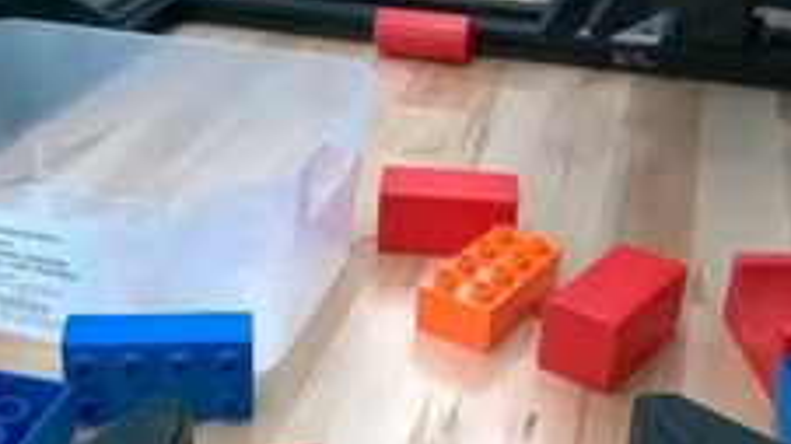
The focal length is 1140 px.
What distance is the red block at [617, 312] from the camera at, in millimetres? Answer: 408mm
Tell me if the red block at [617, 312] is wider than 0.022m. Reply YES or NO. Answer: YES
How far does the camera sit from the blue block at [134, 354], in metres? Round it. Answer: 0.38m
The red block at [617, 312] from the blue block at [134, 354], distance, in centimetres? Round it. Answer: 17cm
